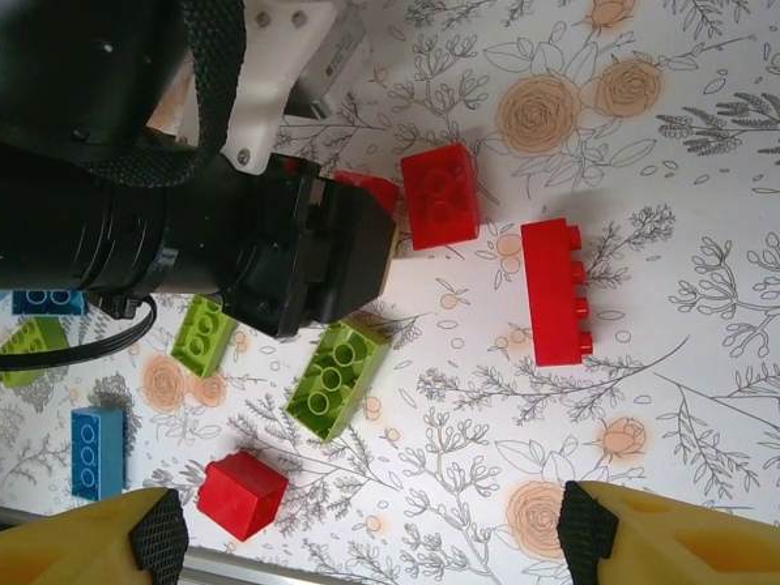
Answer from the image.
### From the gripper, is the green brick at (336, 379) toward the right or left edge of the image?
Left

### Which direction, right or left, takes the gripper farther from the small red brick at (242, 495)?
Right

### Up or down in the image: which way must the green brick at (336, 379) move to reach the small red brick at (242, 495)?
Down

